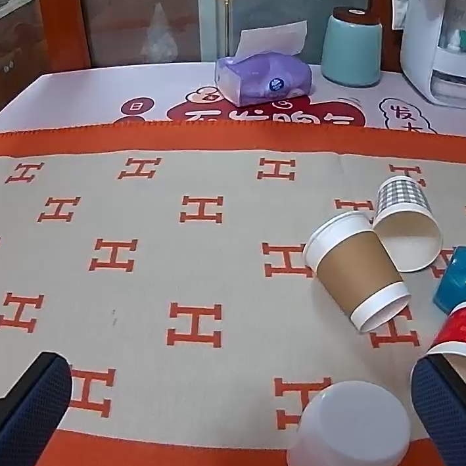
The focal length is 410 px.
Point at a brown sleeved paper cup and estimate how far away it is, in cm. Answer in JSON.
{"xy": [346, 255], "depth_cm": 31.9}
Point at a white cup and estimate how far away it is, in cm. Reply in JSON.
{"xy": [353, 430], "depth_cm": 19.0}
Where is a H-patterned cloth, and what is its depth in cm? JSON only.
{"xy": [141, 252], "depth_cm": 40.2}
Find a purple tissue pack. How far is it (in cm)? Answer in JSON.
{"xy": [265, 77], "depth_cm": 60.2}
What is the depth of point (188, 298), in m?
0.362
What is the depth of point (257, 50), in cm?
58.9
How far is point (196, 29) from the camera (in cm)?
76.3
